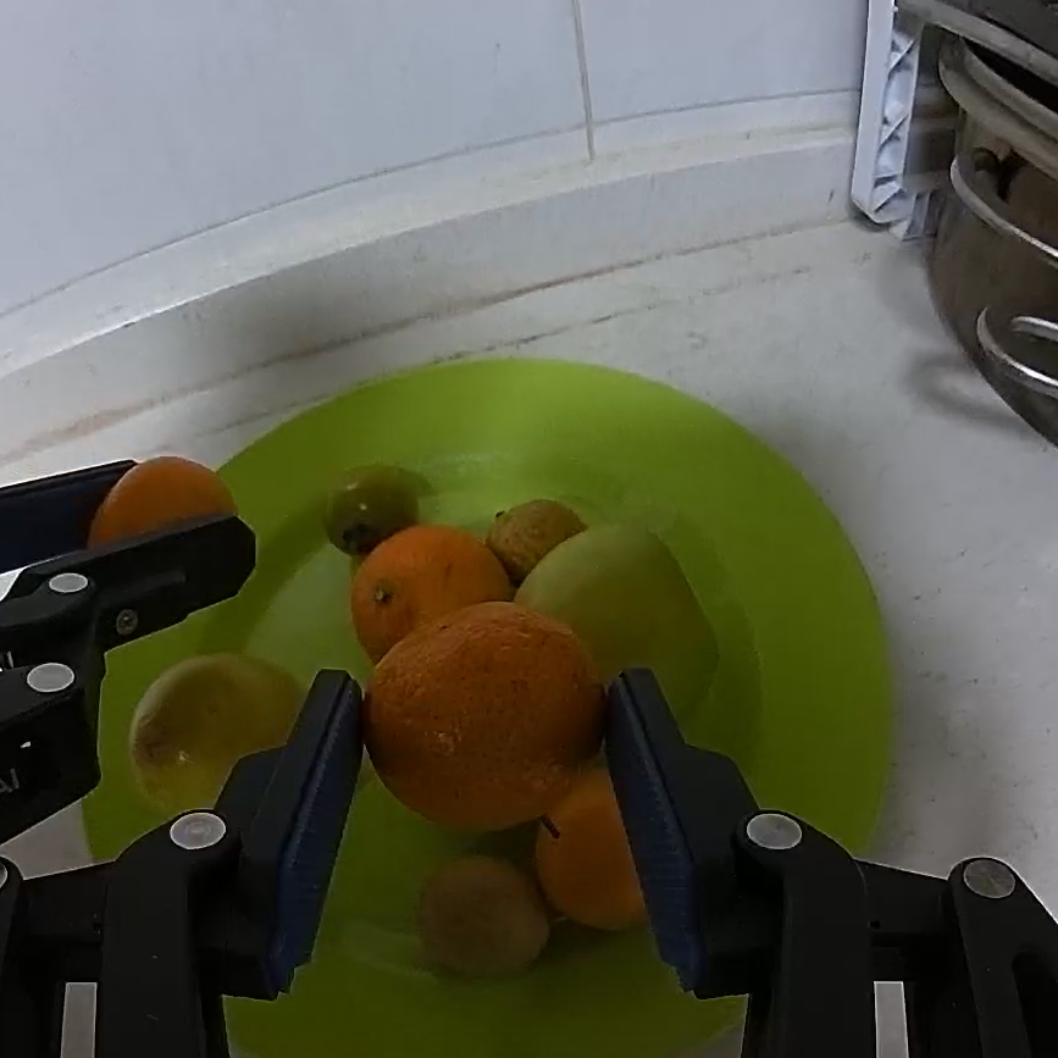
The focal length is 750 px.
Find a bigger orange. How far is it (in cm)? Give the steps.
Position in the image: (486, 715)
Opposite edges: (387, 788), (585, 648)
Size in the image = sqrt((585 - 387)^2 + (788 - 648)^2) = 242 px
Real size: about 3.8 cm
Distance from the camera = focal length * real size / size in the image = 750 * 3.8 / 242 = 11.8 cm
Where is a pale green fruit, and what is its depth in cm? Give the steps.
Position in the image: (620, 599)
Opposite edges: (560, 546), (713, 679)
Size in the image = sqrt((713 - 560)^2 + (679 - 546)^2) = 203 px
Real size: about 4.5 cm
Distance from the camera = focal length * real size / size in the image = 750 * 4.5 / 203 = 16.6 cm
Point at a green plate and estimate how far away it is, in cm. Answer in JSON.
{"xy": [815, 575], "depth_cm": 18.3}
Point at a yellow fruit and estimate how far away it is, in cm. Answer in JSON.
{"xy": [205, 721], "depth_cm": 14.7}
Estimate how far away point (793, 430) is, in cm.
23.8
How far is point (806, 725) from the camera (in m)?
0.161
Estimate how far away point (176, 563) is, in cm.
13.3
